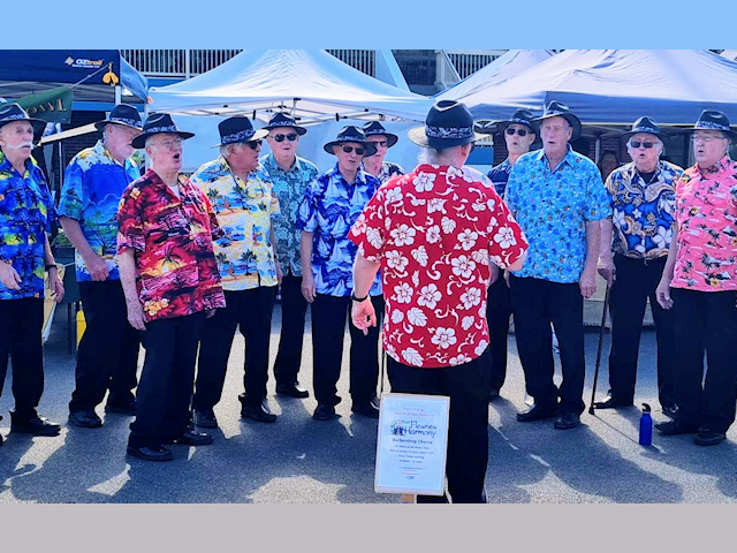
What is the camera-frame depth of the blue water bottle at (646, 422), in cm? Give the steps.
Opposite edges: (647, 403), (645, 447)
True span parallel to the image plane ≈ 26.7 cm
Span in pixels = sqrt((647 - 645)^2 + (447 - 403)^2) = 44 px
Focal length ≈ 940 px
Depth = focal length * true span / span in pixels = 940 * 26.7 / 44 = 570.4 cm
